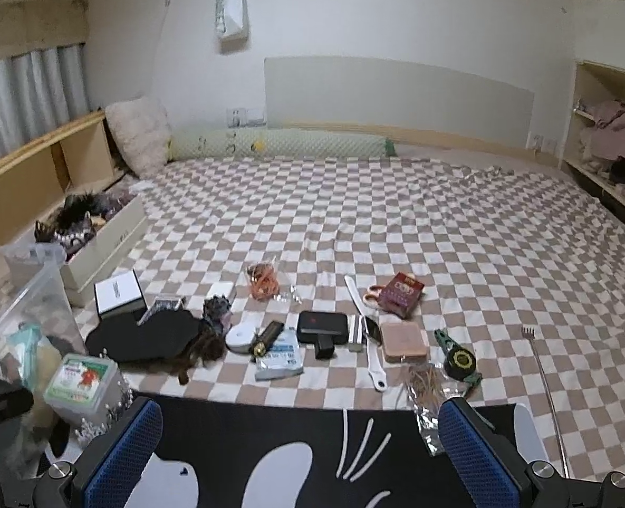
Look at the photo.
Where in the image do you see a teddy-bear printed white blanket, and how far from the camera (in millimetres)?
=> Not in frame.
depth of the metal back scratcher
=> Around 346 millimetres.
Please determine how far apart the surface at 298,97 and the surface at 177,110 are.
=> Around 512 millimetres.
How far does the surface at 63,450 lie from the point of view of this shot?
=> Around 275 millimetres.
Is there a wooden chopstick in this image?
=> No.
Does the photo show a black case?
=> Yes.
